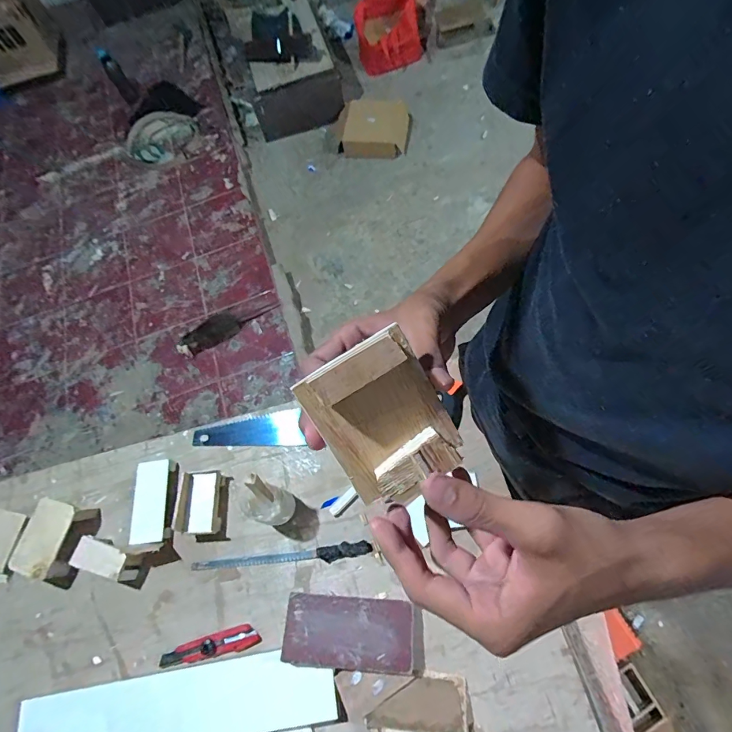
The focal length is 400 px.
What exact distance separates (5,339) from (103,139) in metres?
1.02

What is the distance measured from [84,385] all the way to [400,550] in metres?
1.65

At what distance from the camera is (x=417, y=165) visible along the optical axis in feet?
6.22

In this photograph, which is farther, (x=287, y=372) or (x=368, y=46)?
(x=368, y=46)

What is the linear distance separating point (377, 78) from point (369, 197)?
0.75m

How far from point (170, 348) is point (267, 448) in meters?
0.96

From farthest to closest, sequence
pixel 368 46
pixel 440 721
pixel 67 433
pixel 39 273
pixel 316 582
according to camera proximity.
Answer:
pixel 368 46 → pixel 39 273 → pixel 67 433 → pixel 316 582 → pixel 440 721

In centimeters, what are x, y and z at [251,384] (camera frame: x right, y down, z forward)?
(-41.3, 6.6, 145.6)

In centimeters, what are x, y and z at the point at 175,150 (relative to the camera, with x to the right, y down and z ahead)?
(-89.0, -100.3, 188.4)

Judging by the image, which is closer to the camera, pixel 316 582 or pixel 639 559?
pixel 639 559

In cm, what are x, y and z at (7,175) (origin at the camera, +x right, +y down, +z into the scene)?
(-171.4, -91.0, 193.2)

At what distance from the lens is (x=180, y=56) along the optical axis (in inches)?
84.41

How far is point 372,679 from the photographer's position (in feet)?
1.93

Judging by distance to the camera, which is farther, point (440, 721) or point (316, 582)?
point (316, 582)

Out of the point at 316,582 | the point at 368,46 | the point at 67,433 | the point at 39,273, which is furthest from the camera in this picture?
the point at 368,46

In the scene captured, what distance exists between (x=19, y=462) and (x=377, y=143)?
77.28 inches

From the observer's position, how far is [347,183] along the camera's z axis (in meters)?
1.91

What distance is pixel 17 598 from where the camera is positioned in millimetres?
717

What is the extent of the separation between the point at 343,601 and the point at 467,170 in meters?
1.81

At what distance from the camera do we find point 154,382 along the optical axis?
1495 mm

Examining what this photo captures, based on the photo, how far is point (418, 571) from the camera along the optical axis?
23.6 centimetres

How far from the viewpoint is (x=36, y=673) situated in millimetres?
661

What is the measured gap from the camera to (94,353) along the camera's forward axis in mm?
1553
